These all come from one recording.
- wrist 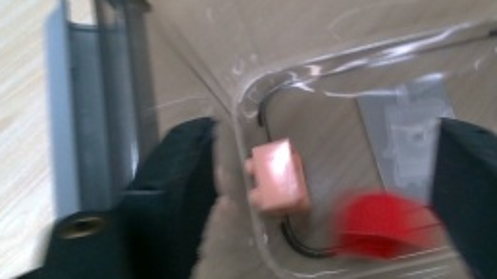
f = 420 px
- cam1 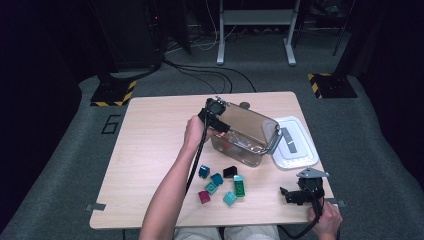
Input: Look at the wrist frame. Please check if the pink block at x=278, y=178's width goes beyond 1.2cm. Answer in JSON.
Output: {"estimate": true}
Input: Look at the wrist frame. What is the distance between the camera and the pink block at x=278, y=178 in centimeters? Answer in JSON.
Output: {"estimate_cm": 20.4}
